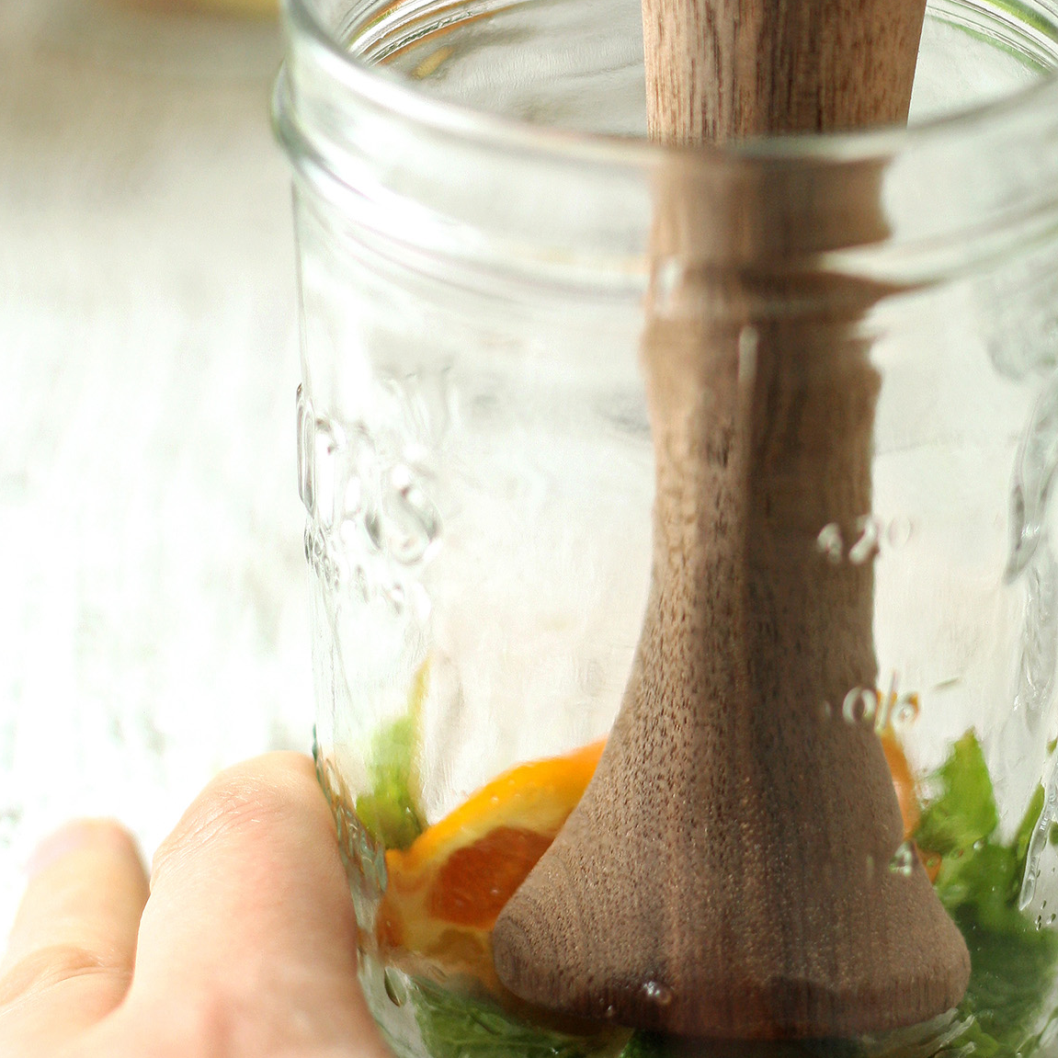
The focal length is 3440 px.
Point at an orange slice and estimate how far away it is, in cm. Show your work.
Pixel: (506, 857)
Edge pixels: (381, 907), (886, 728)
Span in the image = √((886 - 381)² + (907 - 728)²) = 536 px
Real span ≈ 5.9 cm
Distance from the camera = focal length · real span / span in the image = 3440 · 5.9 / 536 = 37.9 cm
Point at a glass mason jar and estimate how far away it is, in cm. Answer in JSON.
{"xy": [565, 484], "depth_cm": 36.2}
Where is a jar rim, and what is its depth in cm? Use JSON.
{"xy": [711, 156], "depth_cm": 32.3}
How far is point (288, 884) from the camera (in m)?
0.373
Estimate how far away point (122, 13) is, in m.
0.673
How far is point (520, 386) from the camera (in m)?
0.353
